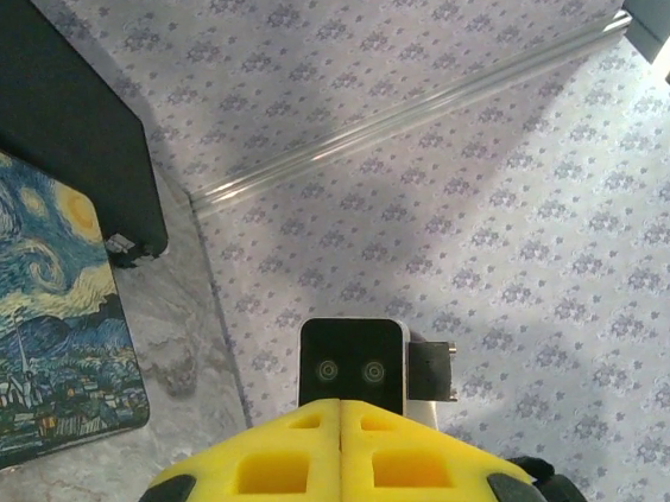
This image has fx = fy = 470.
Question: Which has more distance from the camera: the point at (519, 415) or the point at (648, 164)?
Answer: The point at (648, 164).

Question: Give me the depth of the point at (497, 89).
Answer: 95.4 cm.

Question: What's the depth to the point at (406, 131)?
Answer: 95.9 cm.

